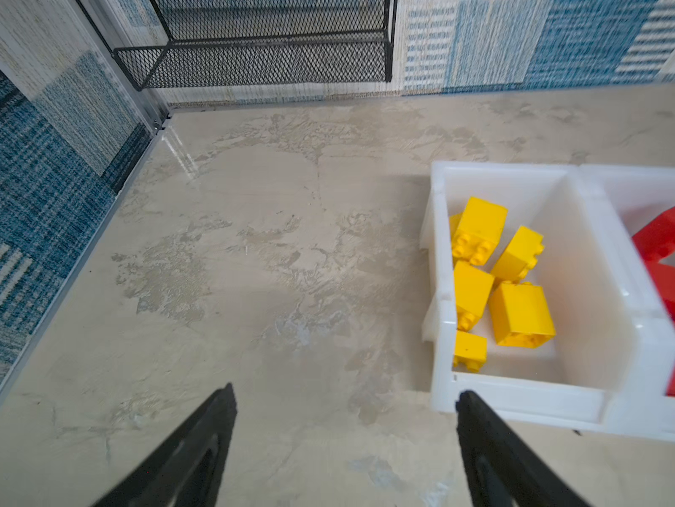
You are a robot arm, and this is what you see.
Depth-wise, the spot at (289, 235) exceeds the spot at (203, 324) by 2 in.
Depth-wise, the spot at (102, 333) exceeds the spot at (438, 458) by 3 in.
The depth of the spot at (144, 307) is 11 in.
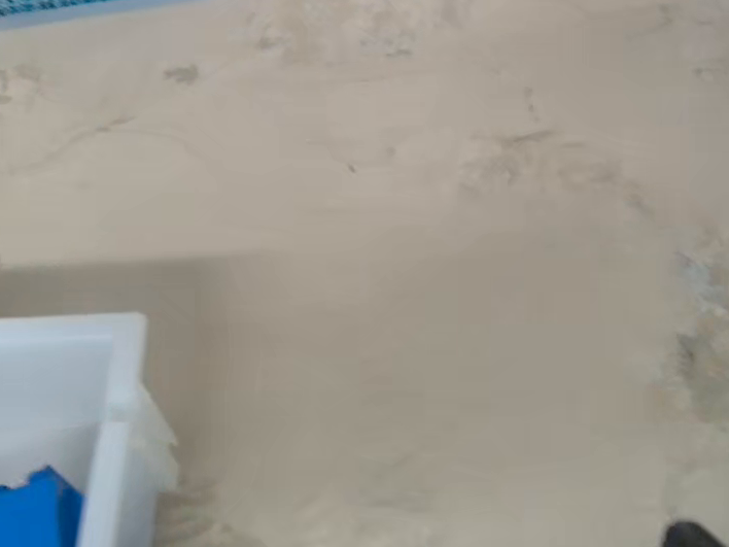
Depth-wise, the spot at (462, 49) exceeds the spot at (328, 438) by 5 in.
Depth-wise, the spot at (617, 46) exceeds the spot at (458, 487) by 5 in.
The depth of the spot at (262, 248) is 14 in.
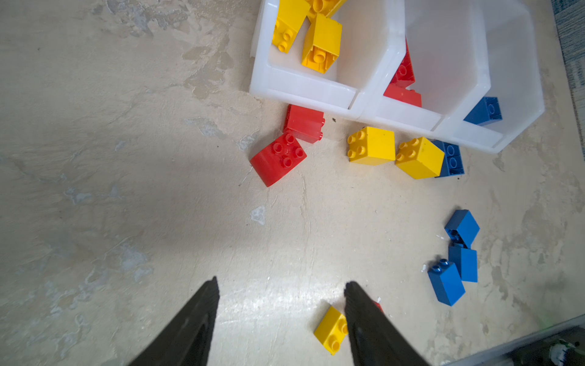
The depth of the spot at (183, 189) is 7 in.
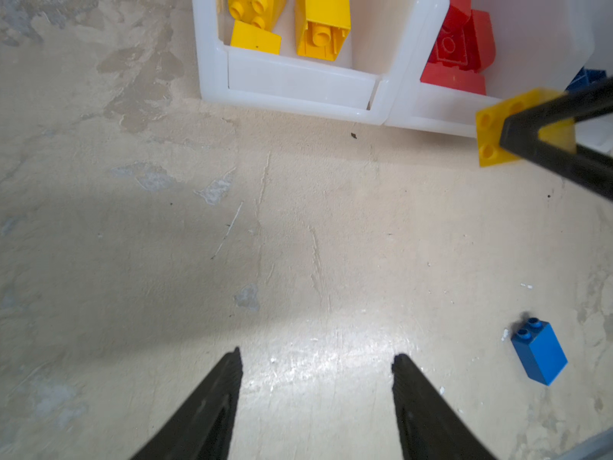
The depth of the spot at (175, 151) is 7 in.
